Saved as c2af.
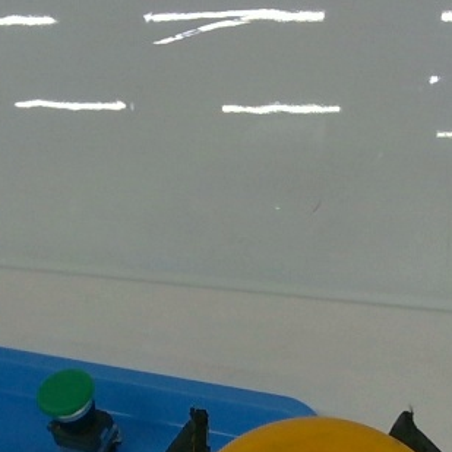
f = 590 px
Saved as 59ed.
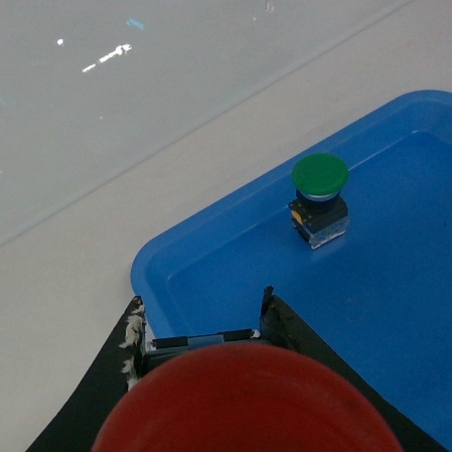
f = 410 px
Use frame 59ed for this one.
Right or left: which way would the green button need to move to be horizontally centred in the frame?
left
